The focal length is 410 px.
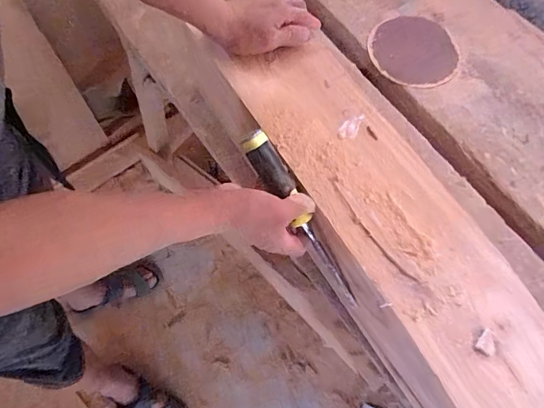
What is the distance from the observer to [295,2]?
566 mm

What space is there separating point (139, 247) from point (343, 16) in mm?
649

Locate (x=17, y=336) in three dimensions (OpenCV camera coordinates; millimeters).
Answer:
(-380, 197, 591)

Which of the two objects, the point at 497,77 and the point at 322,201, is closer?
the point at 322,201

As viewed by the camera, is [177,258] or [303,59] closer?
[303,59]

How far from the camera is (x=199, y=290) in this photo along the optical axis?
1242 mm

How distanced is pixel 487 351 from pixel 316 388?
32.03 inches

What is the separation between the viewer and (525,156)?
72.3 centimetres

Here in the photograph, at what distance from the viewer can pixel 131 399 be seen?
3.450 ft

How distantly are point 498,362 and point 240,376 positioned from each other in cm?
86.7

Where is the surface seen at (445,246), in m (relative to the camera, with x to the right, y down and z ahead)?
(0.195, 0.048, 0.471)

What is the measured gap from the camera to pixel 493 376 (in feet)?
1.44

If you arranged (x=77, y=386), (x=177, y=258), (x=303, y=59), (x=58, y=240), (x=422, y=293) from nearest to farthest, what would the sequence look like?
(x=58, y=240)
(x=422, y=293)
(x=303, y=59)
(x=77, y=386)
(x=177, y=258)

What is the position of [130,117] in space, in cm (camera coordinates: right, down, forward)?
(-48.2, -29.4, 136.0)

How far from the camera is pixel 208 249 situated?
1286 mm

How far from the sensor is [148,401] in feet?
3.46

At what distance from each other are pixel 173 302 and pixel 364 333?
0.78 meters

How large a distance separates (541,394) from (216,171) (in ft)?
3.53

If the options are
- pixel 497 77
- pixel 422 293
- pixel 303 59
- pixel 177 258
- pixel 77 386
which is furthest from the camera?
pixel 177 258

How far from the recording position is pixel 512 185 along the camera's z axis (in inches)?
27.42

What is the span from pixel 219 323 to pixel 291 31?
90.6 centimetres

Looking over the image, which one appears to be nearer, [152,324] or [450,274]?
[450,274]

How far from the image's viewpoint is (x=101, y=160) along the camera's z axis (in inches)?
50.54
